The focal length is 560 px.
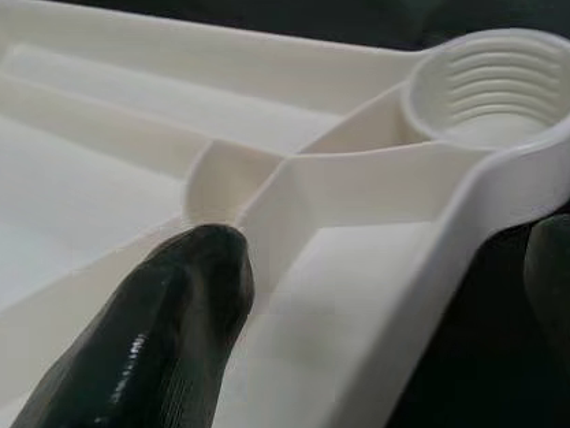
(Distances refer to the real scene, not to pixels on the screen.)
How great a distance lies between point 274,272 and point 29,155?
15.7 centimetres

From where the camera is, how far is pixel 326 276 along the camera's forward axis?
16.5 cm

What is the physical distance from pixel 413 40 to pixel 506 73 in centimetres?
7.9

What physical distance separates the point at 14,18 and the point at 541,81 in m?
0.27

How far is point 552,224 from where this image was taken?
92 mm

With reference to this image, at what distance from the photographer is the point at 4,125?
0.29m

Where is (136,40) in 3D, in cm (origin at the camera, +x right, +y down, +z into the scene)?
(-6.8, -8.0, 26.3)

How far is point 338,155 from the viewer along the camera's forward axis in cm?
16.5

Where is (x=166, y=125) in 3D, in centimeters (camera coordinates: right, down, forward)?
(-4.4, -3.3, 21.1)

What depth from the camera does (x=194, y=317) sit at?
0.07m

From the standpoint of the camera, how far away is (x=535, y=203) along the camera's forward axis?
0.15 metres

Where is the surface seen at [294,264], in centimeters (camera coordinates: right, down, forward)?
(0.3, 1.5, 17.1)

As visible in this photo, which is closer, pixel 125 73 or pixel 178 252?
pixel 178 252

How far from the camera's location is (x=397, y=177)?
16.2 cm

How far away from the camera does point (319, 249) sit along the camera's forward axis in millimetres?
172

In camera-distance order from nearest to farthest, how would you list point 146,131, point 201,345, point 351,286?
1. point 201,345
2. point 351,286
3. point 146,131

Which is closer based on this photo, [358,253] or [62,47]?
[358,253]

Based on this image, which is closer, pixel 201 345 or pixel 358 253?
pixel 201 345

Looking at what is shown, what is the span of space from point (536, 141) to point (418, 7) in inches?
5.68

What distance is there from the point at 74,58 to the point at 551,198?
0.25 m

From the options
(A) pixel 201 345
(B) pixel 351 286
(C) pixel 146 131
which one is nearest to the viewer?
(A) pixel 201 345

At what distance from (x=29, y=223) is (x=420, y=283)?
0.17 meters

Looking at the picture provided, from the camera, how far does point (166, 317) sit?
69 mm
